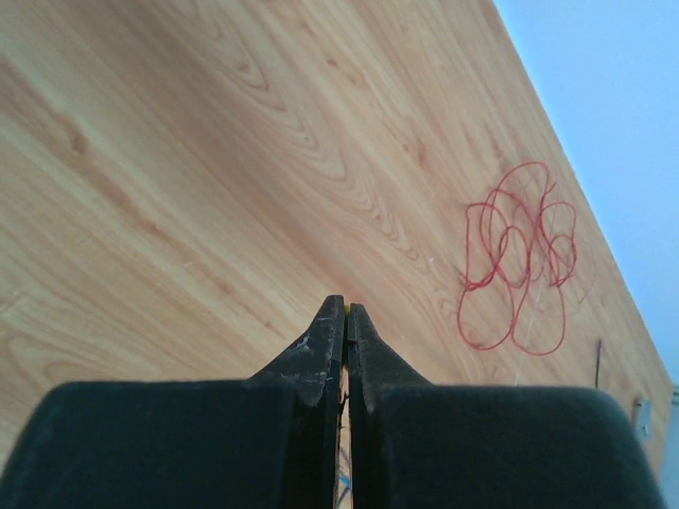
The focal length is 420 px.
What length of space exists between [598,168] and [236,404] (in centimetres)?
68.4

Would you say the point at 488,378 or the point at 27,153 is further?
the point at 488,378

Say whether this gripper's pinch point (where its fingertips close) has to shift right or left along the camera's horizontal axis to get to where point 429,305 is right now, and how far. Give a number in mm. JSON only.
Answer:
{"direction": "right", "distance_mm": 76}

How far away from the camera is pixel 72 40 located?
212 mm

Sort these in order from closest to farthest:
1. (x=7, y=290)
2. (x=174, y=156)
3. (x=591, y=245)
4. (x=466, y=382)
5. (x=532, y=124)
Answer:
(x=7, y=290), (x=174, y=156), (x=466, y=382), (x=532, y=124), (x=591, y=245)

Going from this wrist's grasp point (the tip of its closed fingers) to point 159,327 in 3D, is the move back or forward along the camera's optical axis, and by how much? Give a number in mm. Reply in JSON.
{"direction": "forward", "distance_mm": 82}

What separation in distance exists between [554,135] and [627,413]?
1.562 feet

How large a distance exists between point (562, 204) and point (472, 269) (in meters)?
0.23

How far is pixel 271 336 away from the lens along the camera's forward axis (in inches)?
10.82

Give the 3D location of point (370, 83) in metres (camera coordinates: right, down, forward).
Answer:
(0.021, -0.146, 0.344)

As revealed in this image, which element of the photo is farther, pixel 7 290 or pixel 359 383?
pixel 7 290

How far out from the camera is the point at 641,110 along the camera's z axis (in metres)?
0.51

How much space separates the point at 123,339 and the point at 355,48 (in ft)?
0.90

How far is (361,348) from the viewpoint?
98 millimetres

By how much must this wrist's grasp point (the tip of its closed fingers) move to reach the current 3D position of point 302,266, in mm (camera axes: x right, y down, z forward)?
(-30, -13, 144)

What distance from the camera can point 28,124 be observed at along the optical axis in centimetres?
19.9

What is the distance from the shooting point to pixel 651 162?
547 mm

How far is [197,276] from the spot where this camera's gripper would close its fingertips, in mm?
131

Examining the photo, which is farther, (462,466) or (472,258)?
(472,258)

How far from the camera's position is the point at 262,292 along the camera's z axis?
273mm

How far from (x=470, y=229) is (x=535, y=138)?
193 mm

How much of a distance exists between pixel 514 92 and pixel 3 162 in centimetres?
49.5

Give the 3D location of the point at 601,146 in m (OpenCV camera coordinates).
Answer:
(0.351, -0.153, 0.564)

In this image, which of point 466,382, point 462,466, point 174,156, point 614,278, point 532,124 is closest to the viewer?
point 462,466

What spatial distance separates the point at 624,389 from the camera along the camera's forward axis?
0.67 meters

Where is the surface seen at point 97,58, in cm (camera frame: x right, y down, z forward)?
(-13.3, -10.7, 21.9)

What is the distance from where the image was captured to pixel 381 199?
345 millimetres
